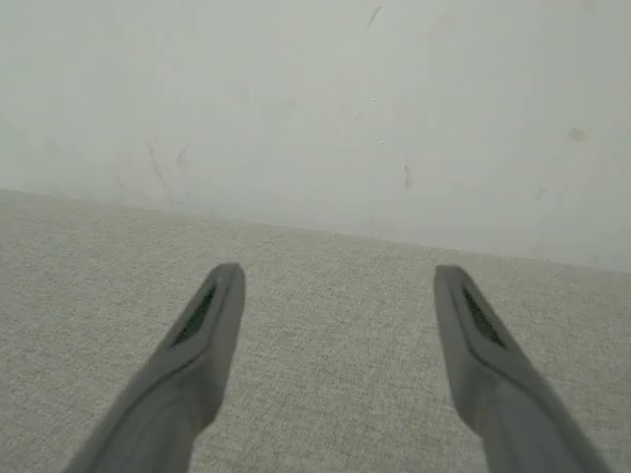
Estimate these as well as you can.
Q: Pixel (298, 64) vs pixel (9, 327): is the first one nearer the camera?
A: No.
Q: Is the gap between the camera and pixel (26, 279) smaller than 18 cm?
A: No.
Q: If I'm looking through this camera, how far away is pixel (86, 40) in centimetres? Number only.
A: 47.4
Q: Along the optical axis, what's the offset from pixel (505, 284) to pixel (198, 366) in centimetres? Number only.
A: -17.7
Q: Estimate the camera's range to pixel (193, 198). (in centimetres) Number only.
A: 53.4
